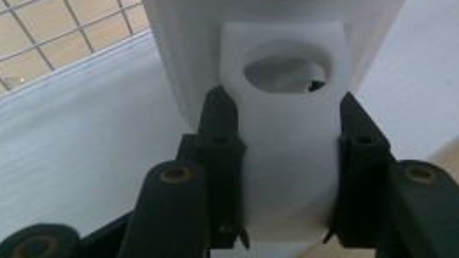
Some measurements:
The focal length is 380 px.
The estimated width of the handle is two centimetres.
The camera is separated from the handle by eight centimetres.
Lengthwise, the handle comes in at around five centimetres.
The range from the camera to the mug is nine centimetres.
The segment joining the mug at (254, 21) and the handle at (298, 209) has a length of four centimetres.
